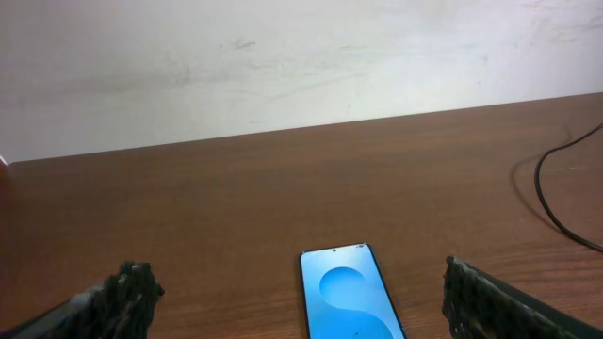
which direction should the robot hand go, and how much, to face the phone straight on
0.042m to the right, 0.150m down

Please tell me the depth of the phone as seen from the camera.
0.258m

